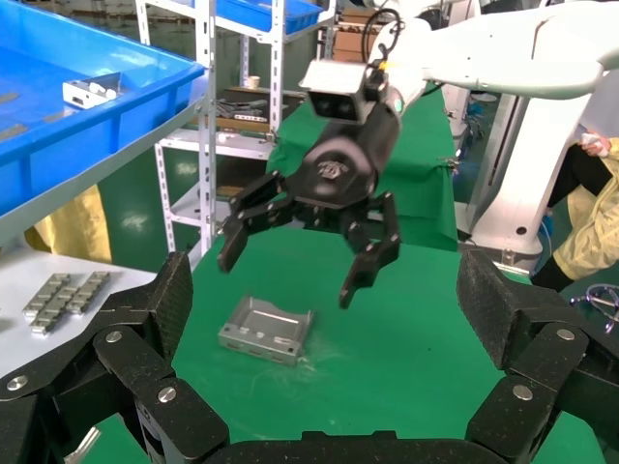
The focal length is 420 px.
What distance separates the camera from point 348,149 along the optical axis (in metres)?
0.346

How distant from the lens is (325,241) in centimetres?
77.2

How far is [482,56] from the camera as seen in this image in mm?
456

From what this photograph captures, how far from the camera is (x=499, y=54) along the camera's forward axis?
0.453 meters

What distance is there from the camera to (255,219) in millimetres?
354

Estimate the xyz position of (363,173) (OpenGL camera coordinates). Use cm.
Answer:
(4.3, 4.7, -34.3)

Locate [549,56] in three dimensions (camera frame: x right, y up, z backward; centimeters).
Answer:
(24.8, 18.2, -44.3)

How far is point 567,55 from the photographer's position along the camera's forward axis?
0.439m

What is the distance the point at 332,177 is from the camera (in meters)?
0.345

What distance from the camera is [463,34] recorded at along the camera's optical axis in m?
0.461

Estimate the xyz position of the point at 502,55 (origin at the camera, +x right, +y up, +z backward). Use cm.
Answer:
(20.4, 18.7, -45.3)

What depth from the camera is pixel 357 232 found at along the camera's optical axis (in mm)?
335
